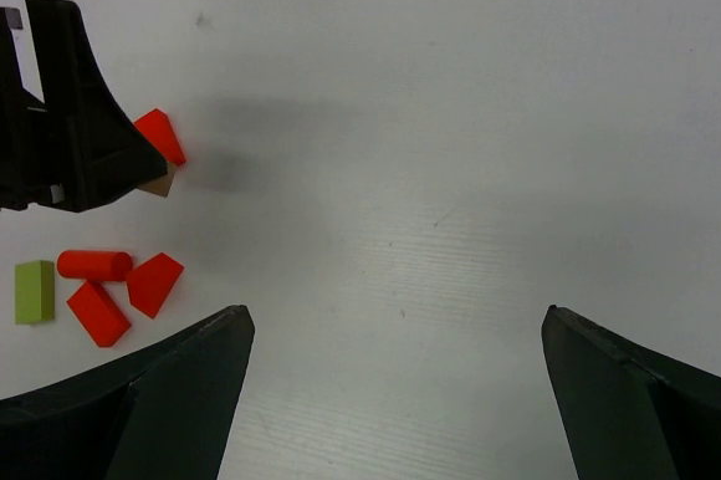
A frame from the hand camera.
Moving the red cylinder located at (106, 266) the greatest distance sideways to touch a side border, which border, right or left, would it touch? right
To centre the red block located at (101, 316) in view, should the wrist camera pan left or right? left
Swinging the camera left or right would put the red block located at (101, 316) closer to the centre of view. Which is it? left
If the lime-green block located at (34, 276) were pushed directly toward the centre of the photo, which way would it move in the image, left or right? right
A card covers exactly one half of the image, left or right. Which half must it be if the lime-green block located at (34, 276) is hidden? left
